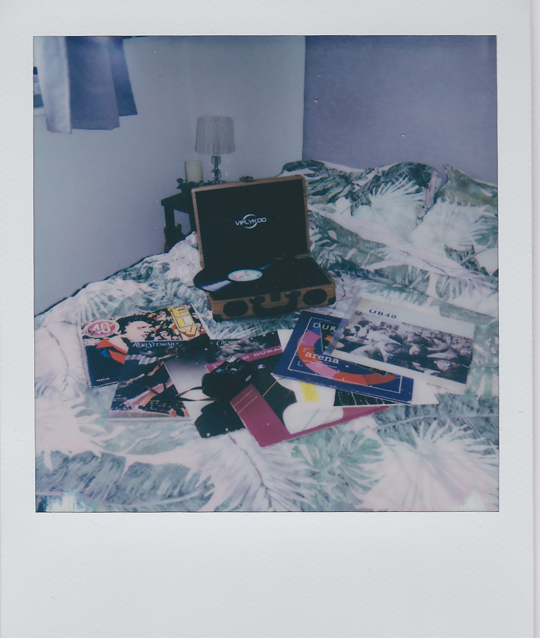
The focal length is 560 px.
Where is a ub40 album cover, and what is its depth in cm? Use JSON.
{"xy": [407, 343], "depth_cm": 141.5}
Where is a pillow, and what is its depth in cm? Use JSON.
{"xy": [368, 192], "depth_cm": 173.2}
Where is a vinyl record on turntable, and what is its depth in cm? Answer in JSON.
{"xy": [228, 278], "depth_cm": 158.4}
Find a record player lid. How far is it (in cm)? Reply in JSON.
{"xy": [251, 221], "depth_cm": 165.7}
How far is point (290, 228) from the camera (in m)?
1.684
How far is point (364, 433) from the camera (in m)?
1.219
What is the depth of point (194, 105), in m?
1.809
